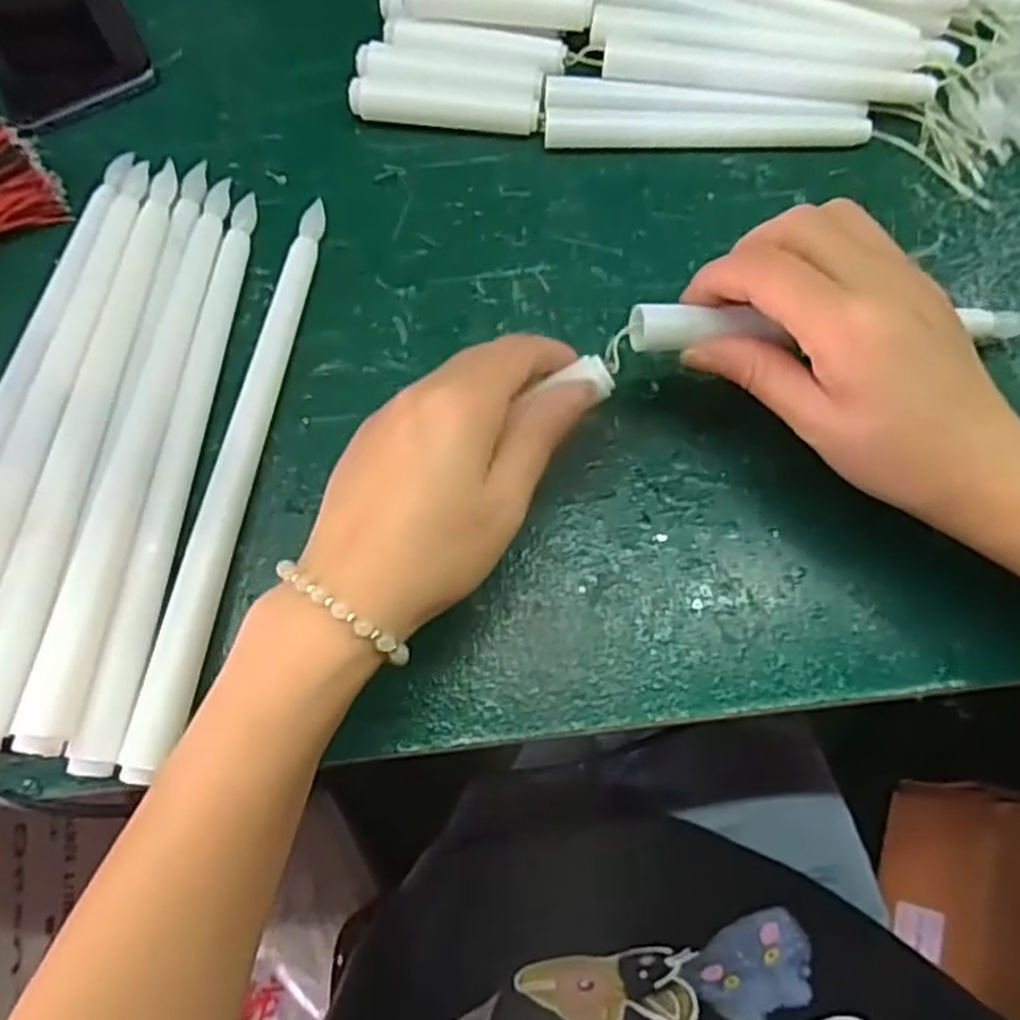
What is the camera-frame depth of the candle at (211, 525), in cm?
32.7
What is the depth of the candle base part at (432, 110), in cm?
37.3
